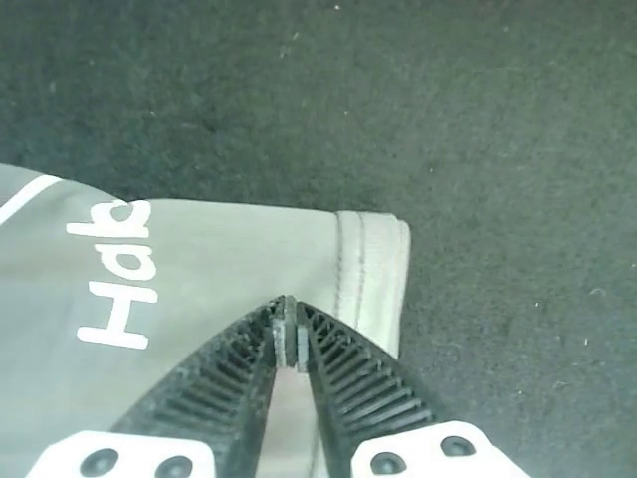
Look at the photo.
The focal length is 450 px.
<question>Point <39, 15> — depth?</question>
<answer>16 centimeters</answer>
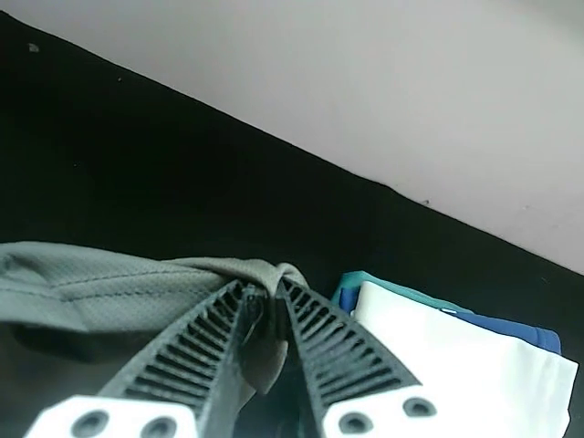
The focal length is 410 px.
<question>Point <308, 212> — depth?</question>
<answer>39 centimeters</answer>
